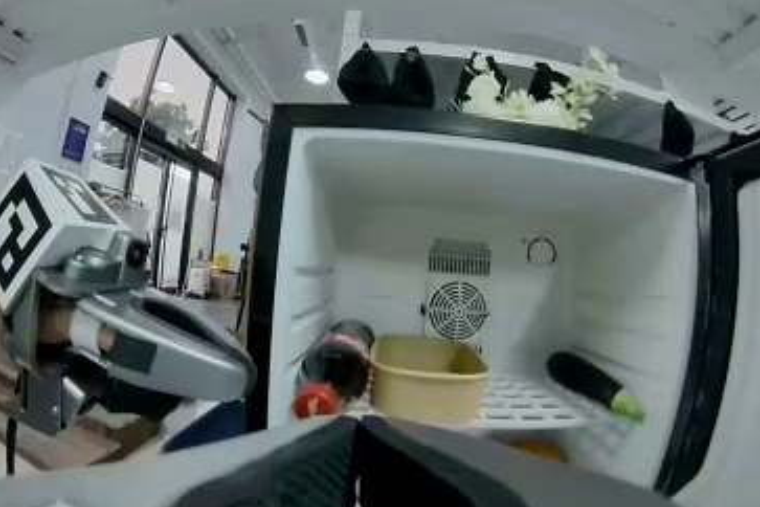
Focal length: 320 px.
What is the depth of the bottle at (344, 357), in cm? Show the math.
Actual size ≈ 5.4 cm
Opposite edges: (311, 349), (370, 364)
Apparent size = √((370 - 311)² + (364 - 349)²) = 61 px
Depth = focal length × actual size / apparent size = 320 × 5.4 / 61 = 28.3 cm
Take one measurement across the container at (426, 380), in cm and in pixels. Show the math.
Actual size ≈ 9.8 cm
Opposite edges: (374, 377), (485, 383)
Apparent size = √((485 - 374)² + (383 - 377)²) = 111 px
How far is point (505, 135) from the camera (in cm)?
23.4
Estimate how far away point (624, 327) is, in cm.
29.5
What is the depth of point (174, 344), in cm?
15.1
